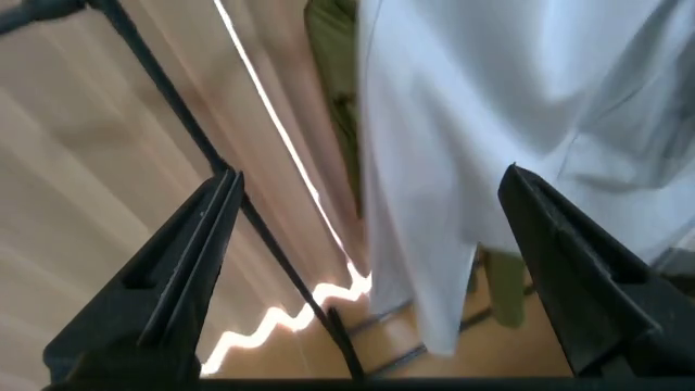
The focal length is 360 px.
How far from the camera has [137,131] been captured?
2.122 ft

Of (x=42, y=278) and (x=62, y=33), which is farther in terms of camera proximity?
(x=42, y=278)

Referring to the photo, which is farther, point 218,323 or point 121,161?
point 218,323

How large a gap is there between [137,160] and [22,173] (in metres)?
0.180

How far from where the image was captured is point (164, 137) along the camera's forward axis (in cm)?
67.5

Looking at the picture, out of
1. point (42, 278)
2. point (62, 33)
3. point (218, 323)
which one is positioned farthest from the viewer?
point (218, 323)

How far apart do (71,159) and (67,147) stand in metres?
0.024

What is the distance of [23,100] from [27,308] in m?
0.497

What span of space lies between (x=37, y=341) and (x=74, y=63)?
0.700 meters

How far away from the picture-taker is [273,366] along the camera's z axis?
110.7 centimetres

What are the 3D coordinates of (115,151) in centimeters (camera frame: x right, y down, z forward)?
(-42.9, -7.9, 65.1)

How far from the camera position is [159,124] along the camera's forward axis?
0.658m

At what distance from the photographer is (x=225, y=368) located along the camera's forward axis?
1.159m

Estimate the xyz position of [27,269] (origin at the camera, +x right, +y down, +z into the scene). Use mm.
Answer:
(-654, 156, 714)

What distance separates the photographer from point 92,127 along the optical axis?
614 mm

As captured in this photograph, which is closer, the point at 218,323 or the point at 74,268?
the point at 74,268

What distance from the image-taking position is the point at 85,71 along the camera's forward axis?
1.844 feet

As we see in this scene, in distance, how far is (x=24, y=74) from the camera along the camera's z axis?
53.3cm

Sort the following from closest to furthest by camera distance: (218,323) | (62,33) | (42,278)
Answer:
(62,33), (42,278), (218,323)

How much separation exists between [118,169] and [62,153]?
9.0 cm

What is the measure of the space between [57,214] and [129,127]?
9.21 inches

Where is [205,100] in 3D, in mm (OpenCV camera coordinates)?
(-266, -178, 668)

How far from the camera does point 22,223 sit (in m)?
0.657
